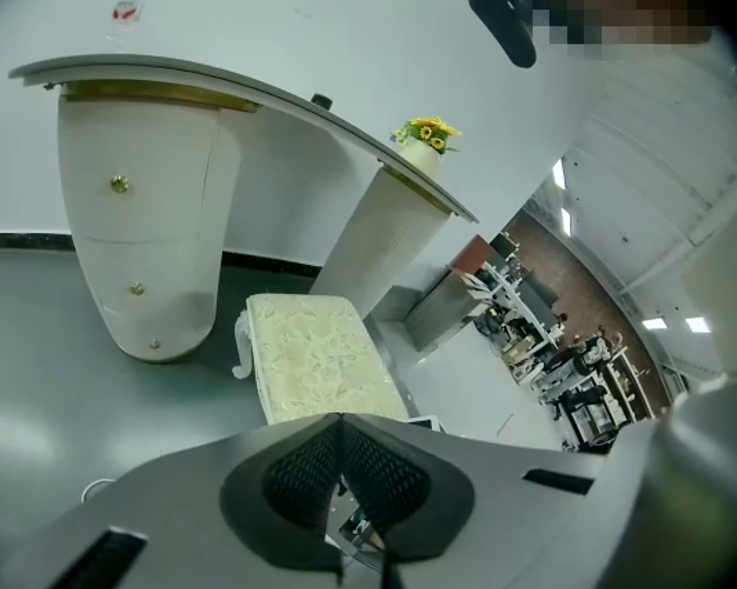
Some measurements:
What's the camera depth reading for the spot at column 442, row 272 (m)?
1.77 m

How far back from the lens is the spot at column 464, row 288 (m)?
1.39 m

What's farther from the viewpoint: the spot at column 451, row 128 or the spot at column 402, row 311?
the spot at column 402, row 311

What distance separates the spot at column 451, row 128 from the spot at column 442, row 272 (m)?
1.38 m

